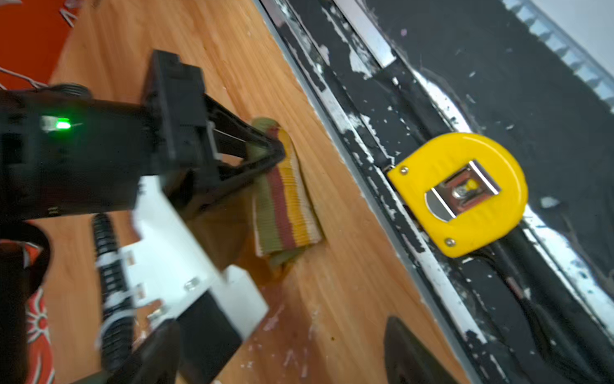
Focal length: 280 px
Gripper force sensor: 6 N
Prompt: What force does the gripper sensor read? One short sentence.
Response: The gripper force sensor reads 6 N.

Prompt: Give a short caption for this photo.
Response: Robot gripper at a striped cloth

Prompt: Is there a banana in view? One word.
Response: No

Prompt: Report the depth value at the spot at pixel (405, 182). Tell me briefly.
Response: That's 17.2 centimeters.

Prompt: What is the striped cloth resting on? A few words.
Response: A wooden surface

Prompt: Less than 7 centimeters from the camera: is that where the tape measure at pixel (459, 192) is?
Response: no

